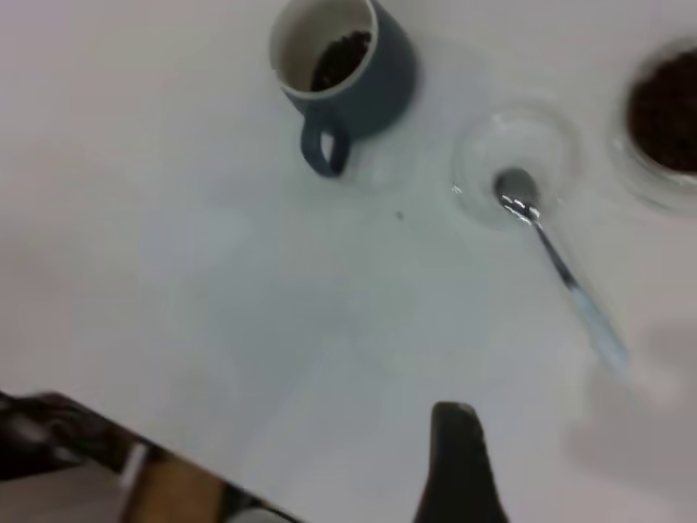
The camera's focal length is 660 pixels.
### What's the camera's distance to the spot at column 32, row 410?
That's 1358 mm.

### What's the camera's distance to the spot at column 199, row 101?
The depth is 561 mm.

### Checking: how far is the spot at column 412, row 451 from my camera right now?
The camera is 470 mm from the spot at column 412, row 451.

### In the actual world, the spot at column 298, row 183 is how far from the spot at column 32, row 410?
About 1088 mm.

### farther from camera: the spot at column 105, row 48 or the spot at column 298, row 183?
The spot at column 105, row 48.

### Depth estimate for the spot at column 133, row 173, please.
Maybe 579 mm.

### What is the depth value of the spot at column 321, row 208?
I'd estimate 510 mm.

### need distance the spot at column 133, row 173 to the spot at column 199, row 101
It comes to 87 mm.

